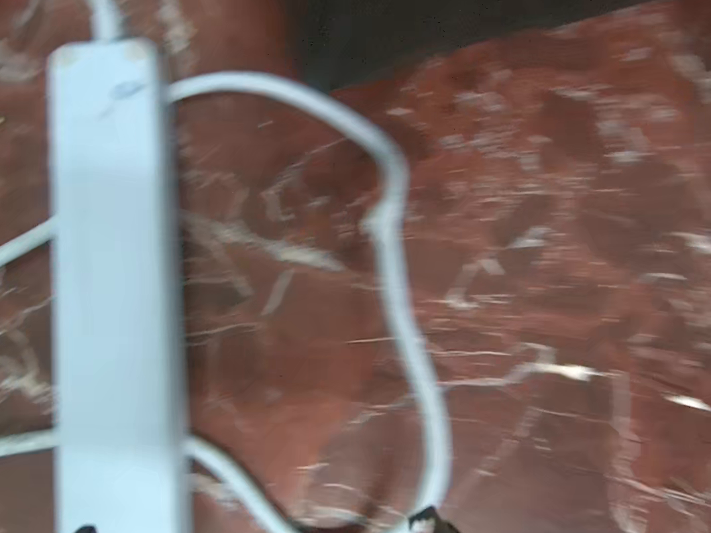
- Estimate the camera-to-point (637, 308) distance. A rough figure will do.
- Roughly 9 inches.
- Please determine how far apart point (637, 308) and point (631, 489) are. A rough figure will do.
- Roughly 3 inches.
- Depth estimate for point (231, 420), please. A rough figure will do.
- Roughly 7 inches.
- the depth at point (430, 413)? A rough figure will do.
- Roughly 8 inches.
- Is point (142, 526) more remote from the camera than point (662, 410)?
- No.
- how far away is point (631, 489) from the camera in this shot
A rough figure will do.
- Roughly 9 inches.
